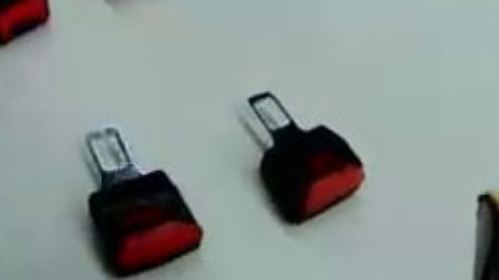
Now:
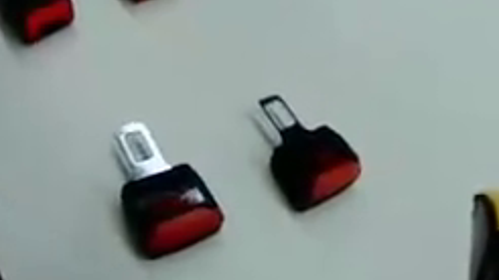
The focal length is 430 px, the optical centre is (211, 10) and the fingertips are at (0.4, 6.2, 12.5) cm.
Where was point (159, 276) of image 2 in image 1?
out of view
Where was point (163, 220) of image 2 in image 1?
[135, 233]
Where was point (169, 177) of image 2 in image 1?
[141, 185]
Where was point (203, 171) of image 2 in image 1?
[179, 179]
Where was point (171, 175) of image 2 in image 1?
[144, 183]
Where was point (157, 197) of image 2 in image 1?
[128, 208]
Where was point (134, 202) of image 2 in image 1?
[103, 213]
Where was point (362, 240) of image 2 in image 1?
[361, 252]
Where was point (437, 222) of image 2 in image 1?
[444, 229]
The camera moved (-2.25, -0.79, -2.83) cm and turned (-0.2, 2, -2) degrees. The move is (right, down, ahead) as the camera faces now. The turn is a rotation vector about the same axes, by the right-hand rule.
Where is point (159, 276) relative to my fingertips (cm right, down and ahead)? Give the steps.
Same point in image 1: out of view, so can't triangulate
Estimated depth ~ 21.0 cm
Right of the camera ~ -3.0 cm
Down from the camera ~ 15.2 cm
From the fingertips = (right, down, depth) - fingertips = (-3.0, 15.2, 21.0) - (0.4, 6.2, 12.5) = (-3.4, 9.0, 8.5) cm
Between the fingers? no
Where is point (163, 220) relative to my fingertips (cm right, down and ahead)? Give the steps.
Same point in image 1: (135, 233)
Lens distortion: too large to triangulate
Estimated depth ~ 21.7 cm
Right of the camera ~ -2.7 cm
Down from the camera ~ 11.6 cm
From the fingertips = (right, down, depth) - fingertips = (-2.7, 11.6, 21.7) - (0.4, 6.2, 12.5) = (-3.1, 5.4, 9.2) cm
Between the fingers? no
